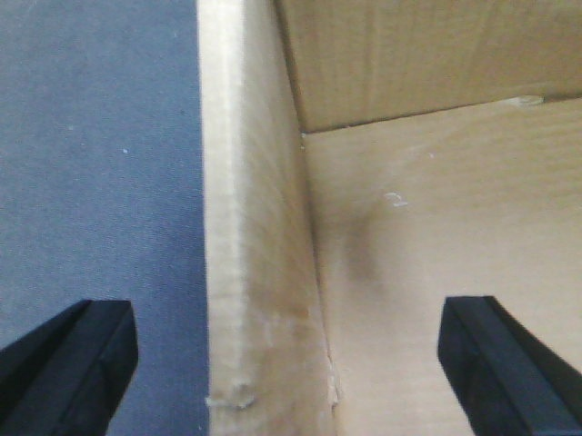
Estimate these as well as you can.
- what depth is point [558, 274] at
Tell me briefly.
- Somewhere near 25.9 centimeters.
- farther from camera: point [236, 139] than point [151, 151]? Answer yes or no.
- No.
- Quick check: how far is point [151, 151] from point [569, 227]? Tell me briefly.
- 30.7 centimeters or so.
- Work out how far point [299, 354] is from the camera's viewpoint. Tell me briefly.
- Approximately 13.1 centimeters.
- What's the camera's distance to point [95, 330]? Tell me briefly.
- Looks like 9.5 centimeters.
